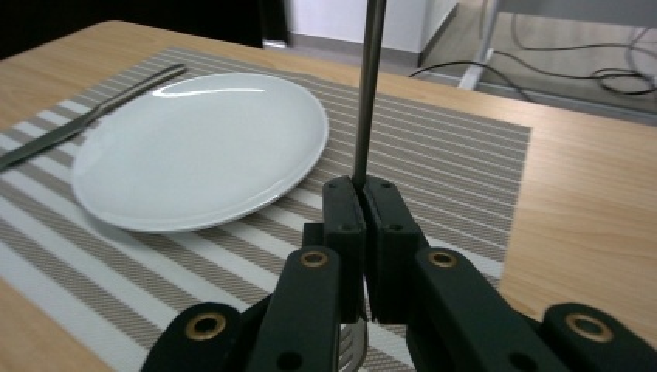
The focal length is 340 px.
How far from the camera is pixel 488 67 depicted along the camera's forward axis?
1.531 m

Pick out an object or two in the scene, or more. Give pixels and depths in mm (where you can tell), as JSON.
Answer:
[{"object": "white plate", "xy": [202, 146], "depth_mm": 287}, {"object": "knife", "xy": [85, 117], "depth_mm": 329}, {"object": "metal utensil", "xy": [368, 93]}, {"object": "striped placemat", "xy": [465, 155], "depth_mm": 268}]

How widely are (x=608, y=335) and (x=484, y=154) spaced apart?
0.767ft

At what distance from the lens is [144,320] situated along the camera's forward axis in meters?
0.186

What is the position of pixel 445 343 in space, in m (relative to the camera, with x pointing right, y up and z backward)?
(0.020, -0.027, -0.057)

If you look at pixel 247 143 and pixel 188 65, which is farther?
pixel 188 65

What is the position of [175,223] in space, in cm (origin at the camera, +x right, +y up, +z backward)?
(-9.6, -2.4, -21.1)

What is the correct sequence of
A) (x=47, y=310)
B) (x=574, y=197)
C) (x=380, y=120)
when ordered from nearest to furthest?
(x=47, y=310) < (x=574, y=197) < (x=380, y=120)

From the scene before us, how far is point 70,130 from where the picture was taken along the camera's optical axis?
314 millimetres

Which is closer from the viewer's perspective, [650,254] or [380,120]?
[650,254]

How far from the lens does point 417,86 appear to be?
1.137 feet

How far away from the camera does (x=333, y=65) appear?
1.273ft

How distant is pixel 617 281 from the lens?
0.188 metres

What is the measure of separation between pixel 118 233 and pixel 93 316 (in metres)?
0.060

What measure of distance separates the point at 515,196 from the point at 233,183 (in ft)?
0.667

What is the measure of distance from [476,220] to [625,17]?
1.617m

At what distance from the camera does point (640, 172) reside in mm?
245

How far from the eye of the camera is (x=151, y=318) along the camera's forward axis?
0.186 metres
